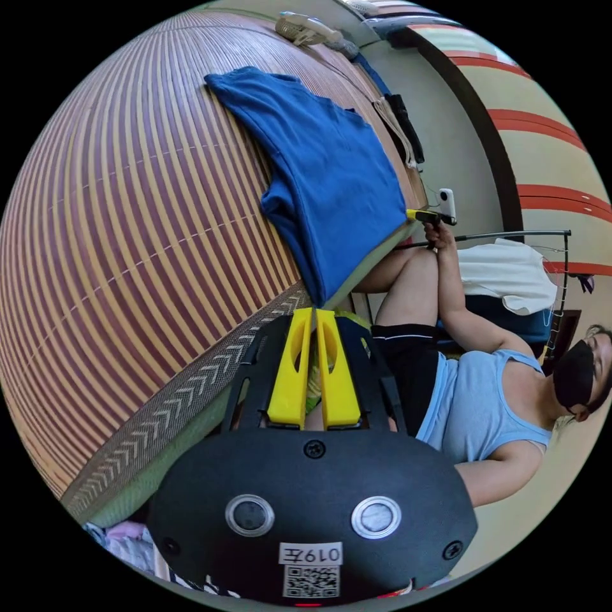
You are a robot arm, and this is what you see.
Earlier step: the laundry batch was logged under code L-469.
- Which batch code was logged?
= L-469
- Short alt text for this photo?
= Gripper facing a blue garment on a striped mat
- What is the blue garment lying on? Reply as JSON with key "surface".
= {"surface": "striped mat"}
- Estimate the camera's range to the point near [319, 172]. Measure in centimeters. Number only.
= 23.2
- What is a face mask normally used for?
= It covers the nose and mouth to help block germs or dust.
